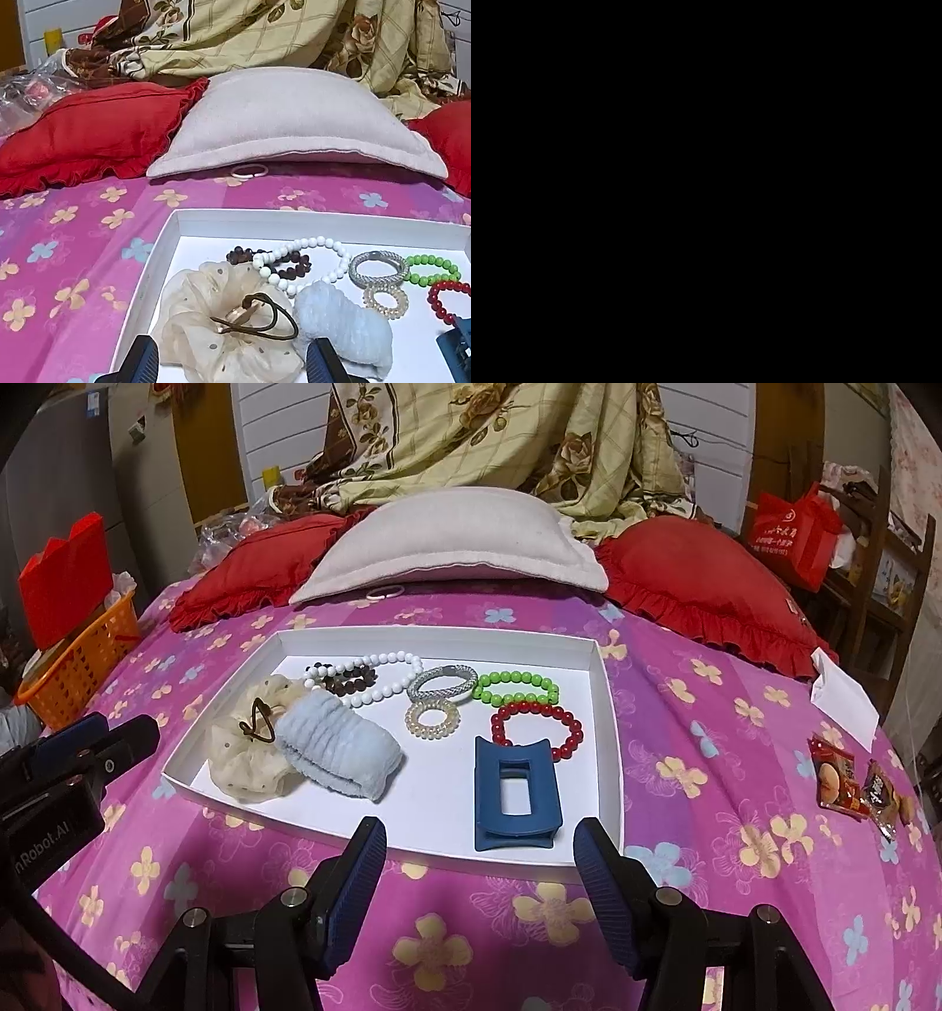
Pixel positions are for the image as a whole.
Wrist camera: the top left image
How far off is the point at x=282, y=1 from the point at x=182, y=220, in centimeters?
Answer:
Best guess: 80.5 cm.
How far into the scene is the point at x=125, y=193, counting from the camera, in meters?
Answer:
Its depth is about 0.464 m.
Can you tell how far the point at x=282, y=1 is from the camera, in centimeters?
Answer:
The camera is 89.5 cm from the point at x=282, y=1.
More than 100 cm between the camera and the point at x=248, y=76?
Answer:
No
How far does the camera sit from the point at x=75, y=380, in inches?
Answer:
Roughly 8.6 in.
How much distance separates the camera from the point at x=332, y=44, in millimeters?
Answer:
Roughly 944 mm from the viewpoint.
